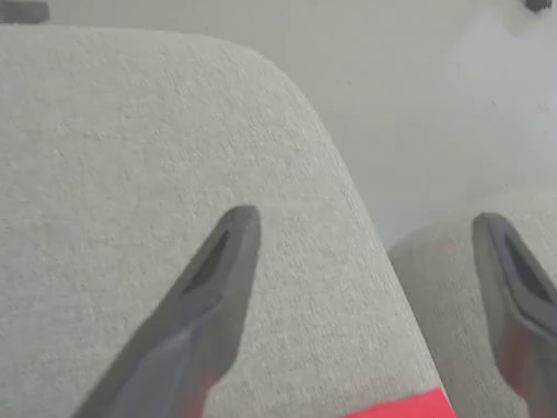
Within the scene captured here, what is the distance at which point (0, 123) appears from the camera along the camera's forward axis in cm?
30.9

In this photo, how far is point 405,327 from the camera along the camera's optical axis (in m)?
0.310

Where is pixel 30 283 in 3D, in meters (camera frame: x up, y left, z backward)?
(-0.034, 0.111, -0.264)

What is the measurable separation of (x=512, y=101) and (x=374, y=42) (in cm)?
29.9

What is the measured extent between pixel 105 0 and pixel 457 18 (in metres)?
0.714

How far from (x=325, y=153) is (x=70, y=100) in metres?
0.160

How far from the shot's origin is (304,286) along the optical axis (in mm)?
306

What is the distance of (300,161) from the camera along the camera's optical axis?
1.161ft

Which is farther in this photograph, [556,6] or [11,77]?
[556,6]

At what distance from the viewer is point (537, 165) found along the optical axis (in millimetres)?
925

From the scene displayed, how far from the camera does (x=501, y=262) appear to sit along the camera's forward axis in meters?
0.092

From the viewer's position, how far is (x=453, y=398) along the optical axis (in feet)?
1.042

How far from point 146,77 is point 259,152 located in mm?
90

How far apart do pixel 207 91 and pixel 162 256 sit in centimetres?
12.9

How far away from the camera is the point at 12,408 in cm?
23.5

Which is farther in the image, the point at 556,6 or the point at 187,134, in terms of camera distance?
the point at 556,6

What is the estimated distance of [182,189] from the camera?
31.8 cm

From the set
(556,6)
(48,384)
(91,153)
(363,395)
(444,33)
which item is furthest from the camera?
(556,6)

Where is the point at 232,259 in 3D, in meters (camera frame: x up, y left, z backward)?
(-0.009, 0.007, -0.095)

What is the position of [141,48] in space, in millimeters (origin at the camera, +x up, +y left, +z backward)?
(108, 90, -372)

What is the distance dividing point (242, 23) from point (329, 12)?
193mm

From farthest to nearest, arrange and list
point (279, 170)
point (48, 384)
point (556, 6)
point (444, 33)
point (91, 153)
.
point (556, 6)
point (444, 33)
point (279, 170)
point (91, 153)
point (48, 384)

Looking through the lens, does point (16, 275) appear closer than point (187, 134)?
Yes
